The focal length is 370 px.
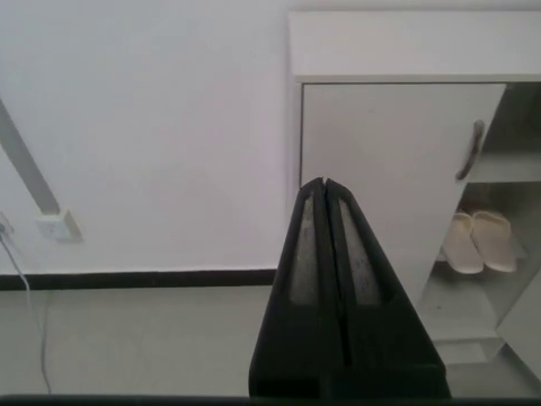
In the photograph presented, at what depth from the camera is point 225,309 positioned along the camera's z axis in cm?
107.7

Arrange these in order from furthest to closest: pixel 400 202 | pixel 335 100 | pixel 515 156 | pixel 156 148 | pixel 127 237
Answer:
pixel 127 237, pixel 156 148, pixel 515 156, pixel 400 202, pixel 335 100

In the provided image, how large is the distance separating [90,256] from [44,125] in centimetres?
41.1

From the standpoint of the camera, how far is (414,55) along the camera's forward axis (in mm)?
443

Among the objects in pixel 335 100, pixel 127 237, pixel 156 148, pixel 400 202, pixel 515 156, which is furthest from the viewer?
pixel 127 237

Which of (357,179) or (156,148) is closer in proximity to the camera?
(357,179)

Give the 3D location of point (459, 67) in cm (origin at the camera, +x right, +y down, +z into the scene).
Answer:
(22.0, -15.8, 41.7)

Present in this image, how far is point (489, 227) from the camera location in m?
0.783

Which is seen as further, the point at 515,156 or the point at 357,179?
the point at 515,156

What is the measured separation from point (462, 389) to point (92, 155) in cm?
103.9

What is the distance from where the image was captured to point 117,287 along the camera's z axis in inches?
44.40

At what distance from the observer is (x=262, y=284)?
112.2 cm

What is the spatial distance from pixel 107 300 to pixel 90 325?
0.081 m

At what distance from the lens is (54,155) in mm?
831

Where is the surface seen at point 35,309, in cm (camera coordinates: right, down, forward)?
(-68.1, 31.0, 110.6)

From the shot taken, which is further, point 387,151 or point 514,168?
point 514,168

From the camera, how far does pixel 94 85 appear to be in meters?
0.727

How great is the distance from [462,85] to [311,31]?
228mm

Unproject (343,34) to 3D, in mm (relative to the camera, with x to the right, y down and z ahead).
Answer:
(101, -232, 506)

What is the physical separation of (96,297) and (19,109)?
58.9 centimetres

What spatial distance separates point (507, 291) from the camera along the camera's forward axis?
0.818 meters

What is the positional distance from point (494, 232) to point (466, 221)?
0.218 ft

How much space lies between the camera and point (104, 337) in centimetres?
103.7
